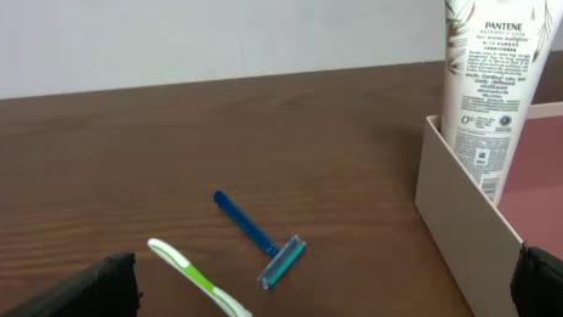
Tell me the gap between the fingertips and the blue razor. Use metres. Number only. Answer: 0.218
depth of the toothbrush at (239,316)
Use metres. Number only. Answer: 0.258
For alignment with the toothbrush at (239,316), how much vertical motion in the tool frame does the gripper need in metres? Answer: down by 0.151
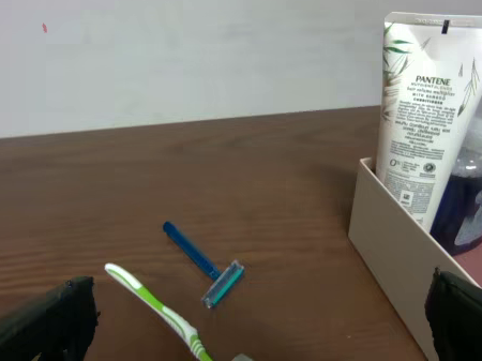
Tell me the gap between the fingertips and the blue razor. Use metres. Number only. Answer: 0.218
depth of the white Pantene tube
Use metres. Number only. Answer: 0.226
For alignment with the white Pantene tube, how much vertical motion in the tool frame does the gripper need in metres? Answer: up by 0.043
